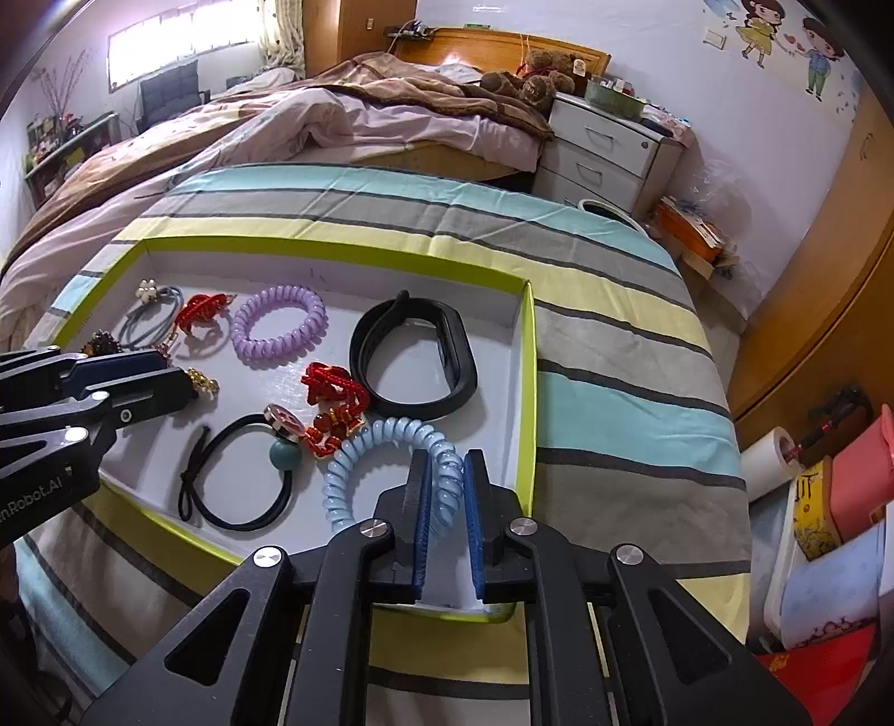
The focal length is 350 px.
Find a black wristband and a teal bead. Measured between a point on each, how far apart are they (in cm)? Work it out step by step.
Black wristband: pixel (389, 313), depth ≈ 16.1 cm
Teal bead: pixel (284, 452), depth ≈ 12.0 cm
Difference across the image ≈ 6.9 cm
Depth difference = 16.1 - 12.0 = 4.1 cm
Straight-line distance = √(difference across the image² + depth difference²) = √(6.9² + 4.1²) = 8.0 cm
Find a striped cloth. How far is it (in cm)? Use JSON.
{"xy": [637, 454], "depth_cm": 14.8}
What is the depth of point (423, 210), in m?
0.26
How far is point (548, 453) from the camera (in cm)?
14.5
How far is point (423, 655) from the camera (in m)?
0.09
